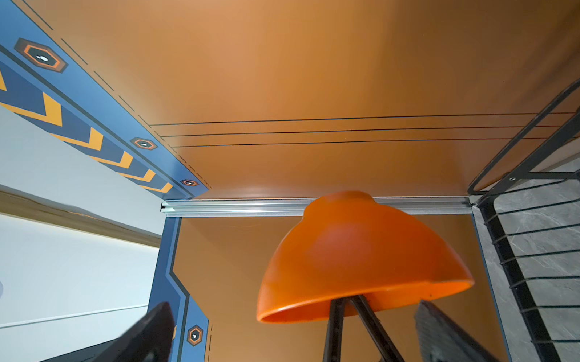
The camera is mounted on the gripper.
Operator: Is the bowl near 360,261 less than 0.06 m away from where the picture was taken?
Robot: no
Operator: Tell me which of point 559,31 and point 358,165 sits nearer to the lens.
Robot: point 559,31
Operator: What distance is there between point 358,165 and the bowl near 360,261 (metres)?
Robot: 0.470 m
Operator: depth of point 512,19
Answer in metres.
Robot: 0.242 m
